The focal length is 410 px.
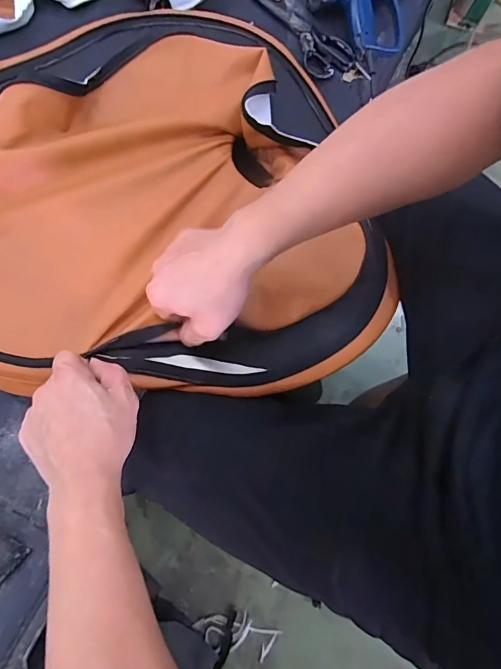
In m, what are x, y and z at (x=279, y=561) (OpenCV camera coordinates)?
(0.022, 0.196, 0.392)

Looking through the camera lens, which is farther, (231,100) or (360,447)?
(231,100)

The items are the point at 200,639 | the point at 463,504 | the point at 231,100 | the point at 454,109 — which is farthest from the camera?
the point at 200,639

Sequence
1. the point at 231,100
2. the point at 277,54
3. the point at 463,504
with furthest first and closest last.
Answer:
1. the point at 277,54
2. the point at 231,100
3. the point at 463,504

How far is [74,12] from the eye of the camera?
780 mm

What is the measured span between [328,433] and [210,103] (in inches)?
17.18

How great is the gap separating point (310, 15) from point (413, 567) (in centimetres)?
90.0

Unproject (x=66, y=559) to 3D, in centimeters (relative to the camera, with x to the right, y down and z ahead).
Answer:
(-12.4, 14.6, 27.9)

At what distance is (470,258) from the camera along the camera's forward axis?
475 millimetres

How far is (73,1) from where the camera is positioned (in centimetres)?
76.1

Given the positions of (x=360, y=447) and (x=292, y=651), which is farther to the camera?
(x=292, y=651)

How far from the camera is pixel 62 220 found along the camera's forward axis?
1.447ft

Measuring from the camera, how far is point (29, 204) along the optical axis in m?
0.429

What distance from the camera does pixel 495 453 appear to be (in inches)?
11.61

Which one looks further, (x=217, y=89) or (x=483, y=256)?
(x=217, y=89)

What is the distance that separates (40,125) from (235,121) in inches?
9.62

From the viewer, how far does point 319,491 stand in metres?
0.391

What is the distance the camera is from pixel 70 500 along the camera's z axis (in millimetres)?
304

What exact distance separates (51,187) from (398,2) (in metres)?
0.801

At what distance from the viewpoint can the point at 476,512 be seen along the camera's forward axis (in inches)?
11.95

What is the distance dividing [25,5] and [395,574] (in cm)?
113.5

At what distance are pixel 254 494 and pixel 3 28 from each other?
3.089ft

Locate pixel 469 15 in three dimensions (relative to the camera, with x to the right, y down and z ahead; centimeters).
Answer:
(65.0, -96.7, 121.2)
